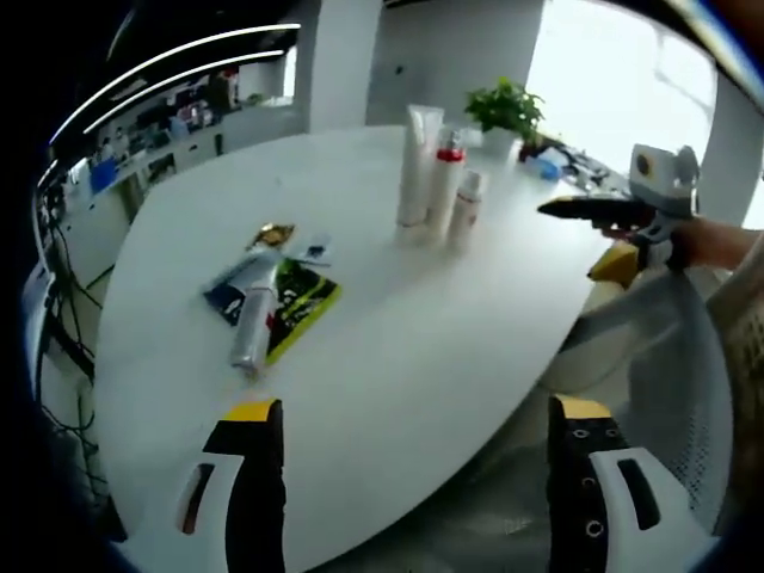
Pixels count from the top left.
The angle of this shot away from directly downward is 45°.
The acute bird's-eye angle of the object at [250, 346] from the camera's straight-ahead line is 7°.
